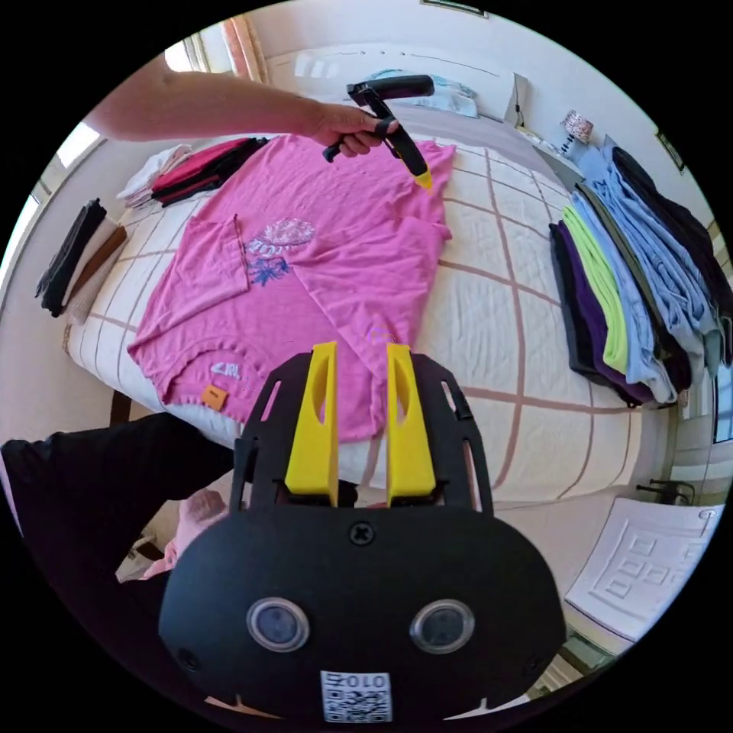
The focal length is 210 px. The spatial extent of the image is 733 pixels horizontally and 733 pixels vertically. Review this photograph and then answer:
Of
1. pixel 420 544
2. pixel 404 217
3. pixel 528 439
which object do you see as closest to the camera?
pixel 420 544

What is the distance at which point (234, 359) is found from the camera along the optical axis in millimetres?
259

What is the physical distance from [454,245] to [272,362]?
0.33 metres

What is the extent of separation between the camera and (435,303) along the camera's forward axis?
27.6cm

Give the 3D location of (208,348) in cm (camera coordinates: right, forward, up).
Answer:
(-22.9, 26.0, 3.8)

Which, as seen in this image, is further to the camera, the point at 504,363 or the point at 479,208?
the point at 479,208

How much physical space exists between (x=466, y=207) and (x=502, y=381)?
0.35m

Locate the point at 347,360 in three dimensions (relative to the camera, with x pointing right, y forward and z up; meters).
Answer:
(-0.024, 0.258, 0.018)

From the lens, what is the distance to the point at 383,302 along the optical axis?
0.869 feet

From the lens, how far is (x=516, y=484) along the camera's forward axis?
235mm

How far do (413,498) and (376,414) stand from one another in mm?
184

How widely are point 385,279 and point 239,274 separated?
228 mm

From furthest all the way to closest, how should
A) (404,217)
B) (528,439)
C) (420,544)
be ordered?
1. (404,217)
2. (528,439)
3. (420,544)

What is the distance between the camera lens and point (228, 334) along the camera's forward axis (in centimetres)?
26.4

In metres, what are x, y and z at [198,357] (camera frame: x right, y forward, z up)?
(-0.252, 0.262, 0.026)

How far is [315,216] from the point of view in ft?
1.02

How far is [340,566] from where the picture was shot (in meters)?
0.04

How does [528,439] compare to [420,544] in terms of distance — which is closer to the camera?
[420,544]

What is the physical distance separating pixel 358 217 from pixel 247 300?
23.2 cm

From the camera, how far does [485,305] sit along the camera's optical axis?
0.905 ft

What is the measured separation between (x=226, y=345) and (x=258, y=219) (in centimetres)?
26.3

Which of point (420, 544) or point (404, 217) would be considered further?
point (404, 217)

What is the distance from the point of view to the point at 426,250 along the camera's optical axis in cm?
28.3
